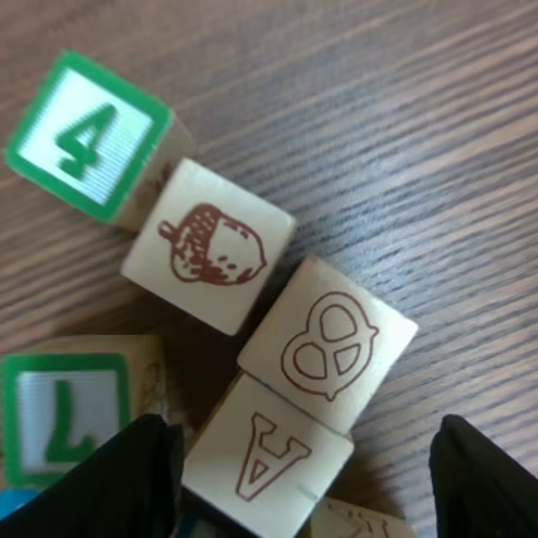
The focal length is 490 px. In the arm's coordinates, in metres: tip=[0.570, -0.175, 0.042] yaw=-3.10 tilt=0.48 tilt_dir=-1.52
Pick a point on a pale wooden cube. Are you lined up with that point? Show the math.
Pale wooden cube: at (265, 461)
Where the gripper would land: (284, 423)
Error right in the image ~ -0.004 m
Error up in the image ~ -0.009 m
Image right, in the arm's axes = (cos(yaw), sin(yaw)) = (cos(-3.10), sin(-3.10)) = (-0.999, -0.042)
Image up, in the arm's axes = (-sin(yaw), cos(yaw)) = (0.042, -0.999)
Move = error right * image right + error up * image up = -0.004 * (-0.999, -0.042) + (-0.009) * (0.042, -0.999) = (0.004, 0.009) m
Goal = tip + move = (0.570, -0.175) + (0.004, 0.009) = (0.574, -0.166) m
Length of the move = sqrt(0.004**2 + 0.009**2) = 0.010 m
Lined up (within 0.02 m)? 0.010 < 0.02, so yes
